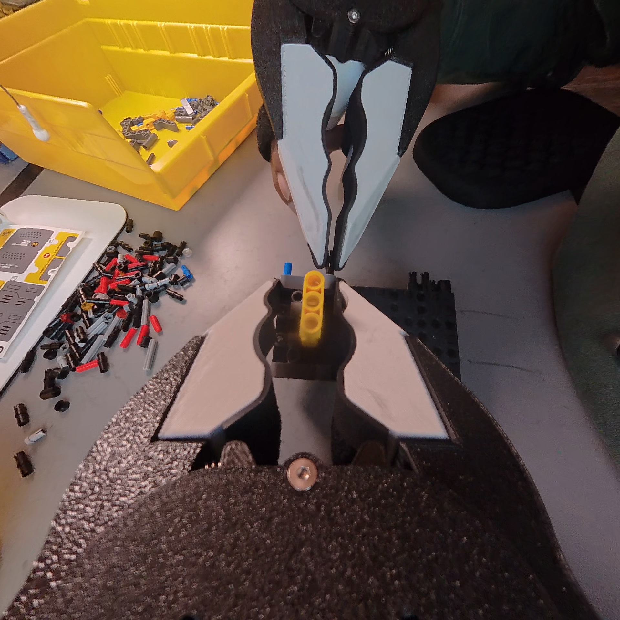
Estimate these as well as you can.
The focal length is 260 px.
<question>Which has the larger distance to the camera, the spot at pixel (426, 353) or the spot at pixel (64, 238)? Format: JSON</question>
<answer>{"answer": "spot at pixel (64, 238)"}</answer>
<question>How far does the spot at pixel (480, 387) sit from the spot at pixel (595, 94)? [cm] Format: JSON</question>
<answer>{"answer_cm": 36.2}</answer>
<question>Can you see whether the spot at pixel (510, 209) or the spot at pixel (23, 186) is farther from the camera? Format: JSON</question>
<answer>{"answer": "spot at pixel (23, 186)"}</answer>
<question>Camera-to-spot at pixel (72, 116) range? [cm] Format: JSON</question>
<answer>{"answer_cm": 19.1}</answer>
